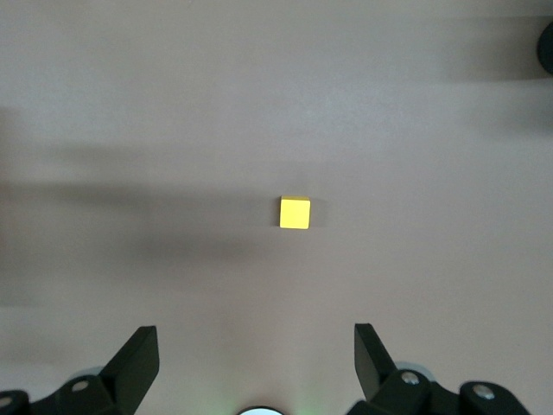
### Find the distance between the surface at column 504, row 20 and the camera. Use meters.
0.542 m

### depth of the surface at column 346, row 28
Use meters.
0.552 m

### What's the z-distance of the surface at column 365, row 35 from the camera, in meters?
0.553 m

### Could you work out the distance between the surface at column 346, row 28 and the surface at column 387, row 134, in meters?
0.189 m

### Guess how far the surface at column 168, row 249 is from the lens. Use meters.
0.636 m

